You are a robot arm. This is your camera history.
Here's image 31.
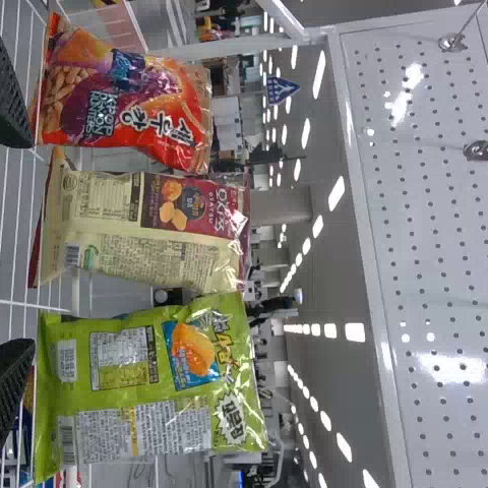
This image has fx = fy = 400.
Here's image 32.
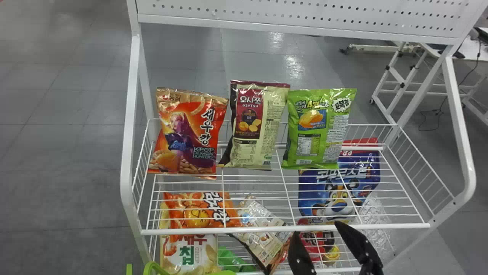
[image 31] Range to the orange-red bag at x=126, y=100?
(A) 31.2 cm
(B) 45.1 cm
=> B
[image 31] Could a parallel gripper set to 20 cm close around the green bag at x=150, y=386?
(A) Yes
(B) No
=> A
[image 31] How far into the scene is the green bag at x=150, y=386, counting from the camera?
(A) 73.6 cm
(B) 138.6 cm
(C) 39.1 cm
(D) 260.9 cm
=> C
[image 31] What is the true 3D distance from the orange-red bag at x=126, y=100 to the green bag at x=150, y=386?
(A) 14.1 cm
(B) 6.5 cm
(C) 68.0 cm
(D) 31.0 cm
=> D
